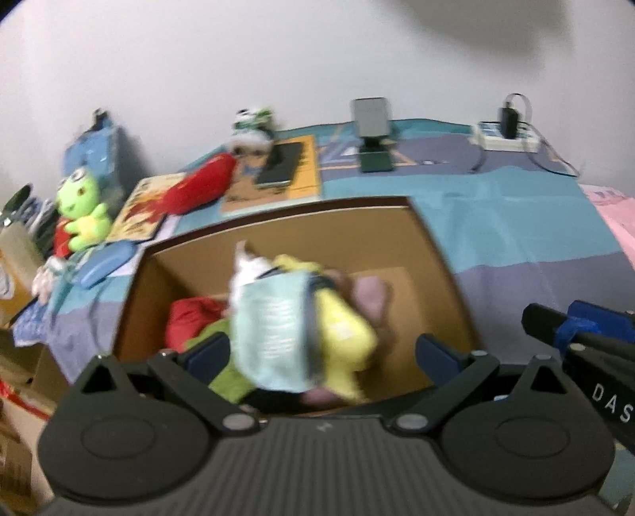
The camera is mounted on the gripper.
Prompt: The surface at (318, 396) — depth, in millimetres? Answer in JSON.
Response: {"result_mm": 221}

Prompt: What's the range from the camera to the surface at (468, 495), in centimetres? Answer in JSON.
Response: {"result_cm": 3.3}

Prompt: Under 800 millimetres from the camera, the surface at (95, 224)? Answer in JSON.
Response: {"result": true}

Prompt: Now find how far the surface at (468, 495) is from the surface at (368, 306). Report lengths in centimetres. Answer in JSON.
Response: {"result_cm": 27.3}

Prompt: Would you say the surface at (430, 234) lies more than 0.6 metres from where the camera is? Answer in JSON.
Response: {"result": false}

